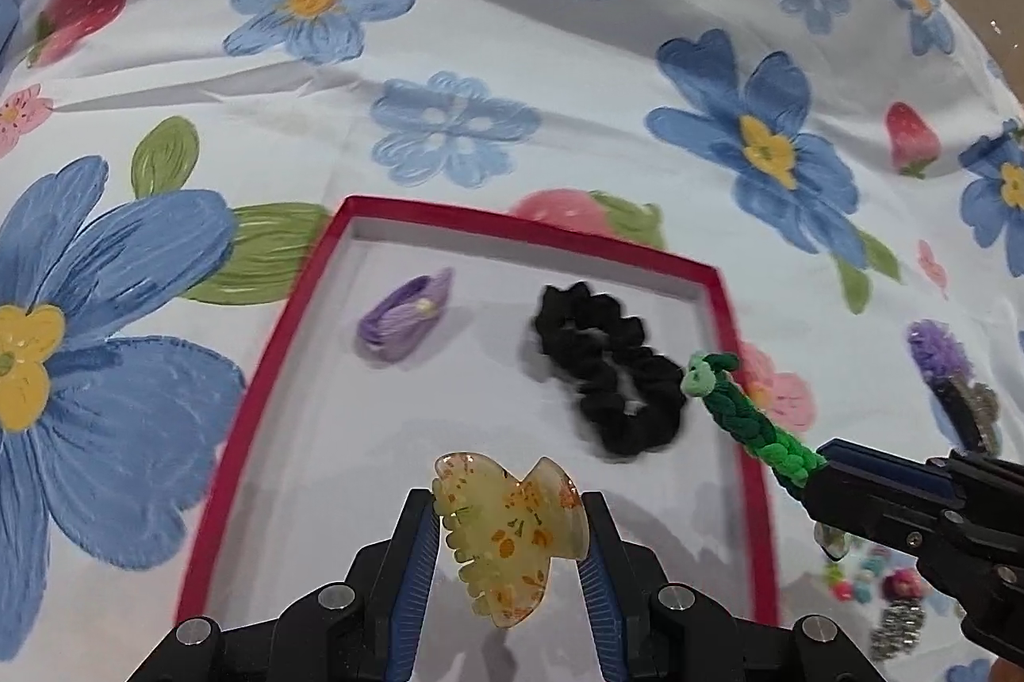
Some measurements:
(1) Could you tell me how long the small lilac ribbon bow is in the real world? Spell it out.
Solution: Two inches.
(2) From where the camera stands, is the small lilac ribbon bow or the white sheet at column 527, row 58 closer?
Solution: The small lilac ribbon bow.
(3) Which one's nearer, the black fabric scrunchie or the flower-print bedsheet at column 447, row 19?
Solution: The black fabric scrunchie.
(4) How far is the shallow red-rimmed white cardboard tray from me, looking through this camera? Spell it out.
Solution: Seven inches.
